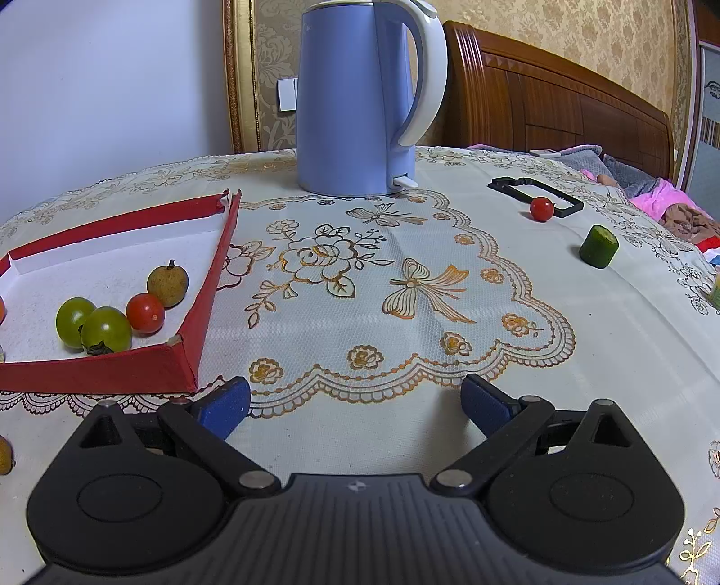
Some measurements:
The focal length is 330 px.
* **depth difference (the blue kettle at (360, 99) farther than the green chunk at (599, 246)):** 5.9 cm
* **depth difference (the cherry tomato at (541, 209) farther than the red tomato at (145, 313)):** 13.7 cm
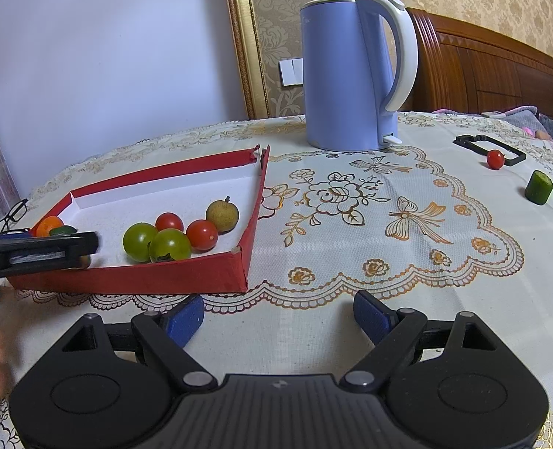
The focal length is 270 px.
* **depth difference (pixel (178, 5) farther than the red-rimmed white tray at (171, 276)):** 51.3 cm
